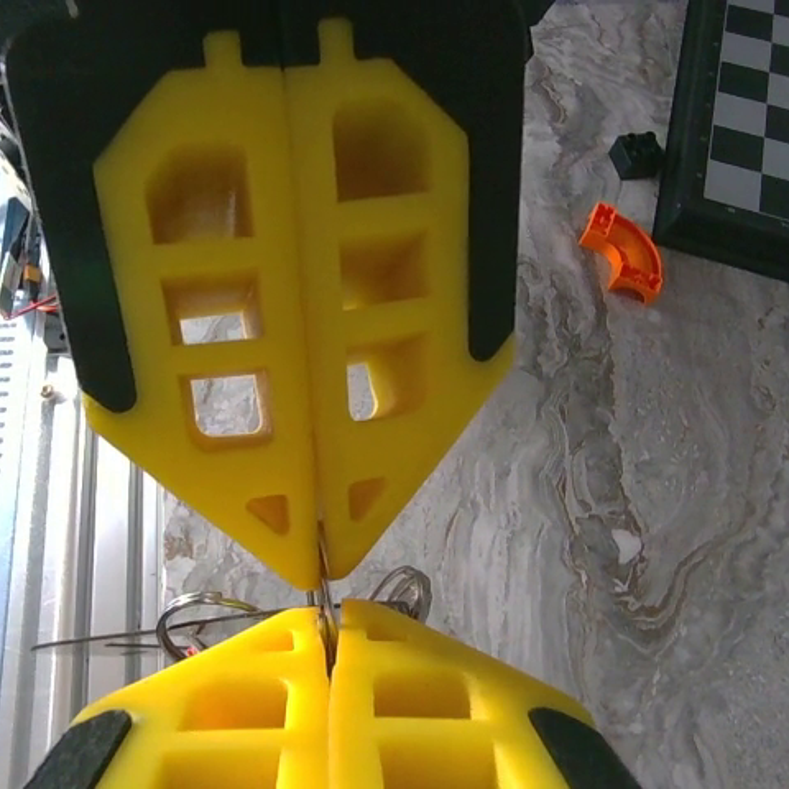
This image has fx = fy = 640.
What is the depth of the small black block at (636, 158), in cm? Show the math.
Real size ≈ 3.9 cm
Edges: (634, 133), (638, 180)
Size in the image = √((638 - 634)² + (180 - 133)²) = 47 px
Depth = focal length × real size / size in the image = 640 × 3.9 / 47 = 53.1 cm
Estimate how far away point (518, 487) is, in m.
0.42
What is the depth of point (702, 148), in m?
0.50
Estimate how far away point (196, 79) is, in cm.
6.3
